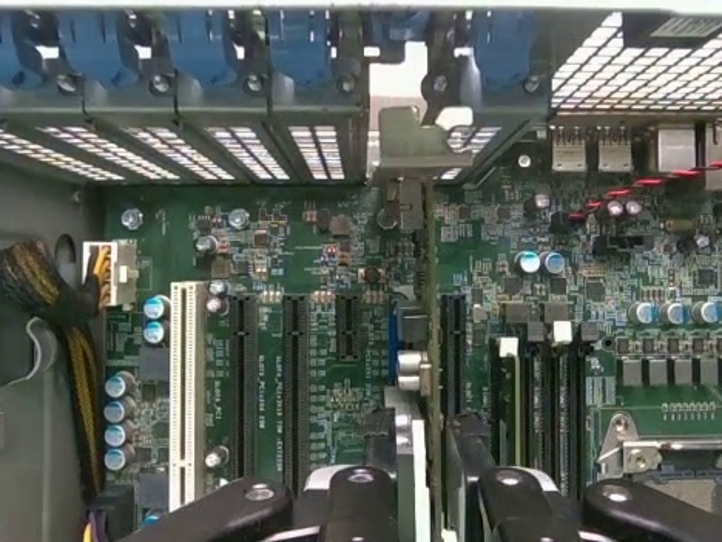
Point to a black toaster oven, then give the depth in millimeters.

I don't see any black toaster oven in this image.

I need to know which of pixel (165, 71) and the motherboard located at (280, 257) is farther from the camera. Tell me briefly.

The more distant is the motherboard located at (280, 257).

